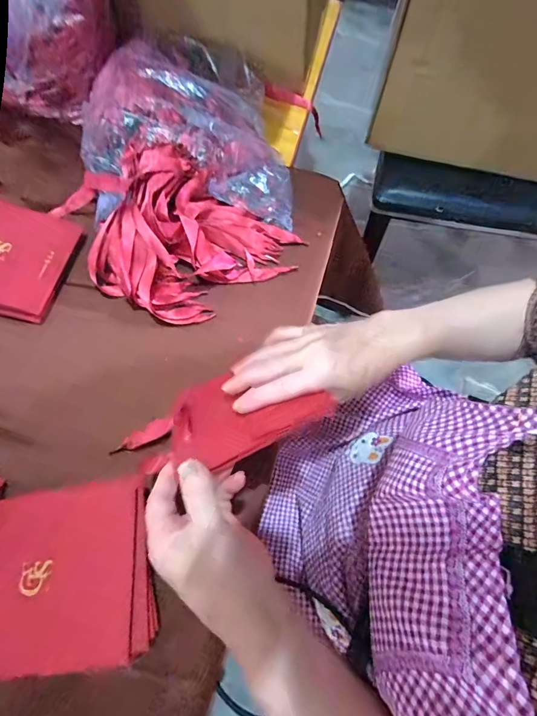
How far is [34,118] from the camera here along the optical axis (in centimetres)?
58.6

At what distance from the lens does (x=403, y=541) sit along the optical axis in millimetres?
264

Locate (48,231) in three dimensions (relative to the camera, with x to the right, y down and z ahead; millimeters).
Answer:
(-302, -174, 474)

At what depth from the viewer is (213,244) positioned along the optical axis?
0.476 meters

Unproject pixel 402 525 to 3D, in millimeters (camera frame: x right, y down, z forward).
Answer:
(104, 130, 268)

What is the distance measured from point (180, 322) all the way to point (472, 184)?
0.538 m

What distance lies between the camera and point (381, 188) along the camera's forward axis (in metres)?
0.608

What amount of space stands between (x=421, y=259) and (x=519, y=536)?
40.14 inches

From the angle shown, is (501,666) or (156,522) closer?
(501,666)

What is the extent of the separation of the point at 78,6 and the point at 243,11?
13.23 inches

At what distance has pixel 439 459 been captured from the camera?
0.237 metres

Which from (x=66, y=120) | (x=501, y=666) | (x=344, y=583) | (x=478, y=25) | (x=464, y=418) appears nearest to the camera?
(x=501, y=666)

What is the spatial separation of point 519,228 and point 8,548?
2.744 feet

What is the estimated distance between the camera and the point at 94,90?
513 millimetres

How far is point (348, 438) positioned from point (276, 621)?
24.9 centimetres

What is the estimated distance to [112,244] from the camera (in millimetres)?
454

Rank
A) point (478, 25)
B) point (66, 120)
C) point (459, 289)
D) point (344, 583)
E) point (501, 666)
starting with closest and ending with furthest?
point (501, 666) < point (344, 583) < point (478, 25) < point (66, 120) < point (459, 289)

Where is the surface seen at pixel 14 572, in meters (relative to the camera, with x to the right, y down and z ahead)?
(-0.231, 0.196, 0.315)

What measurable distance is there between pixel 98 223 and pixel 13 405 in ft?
0.836

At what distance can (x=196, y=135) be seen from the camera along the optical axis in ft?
1.589

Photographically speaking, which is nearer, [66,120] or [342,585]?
[342,585]

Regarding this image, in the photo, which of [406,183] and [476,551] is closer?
[476,551]

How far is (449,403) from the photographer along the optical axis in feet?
0.941
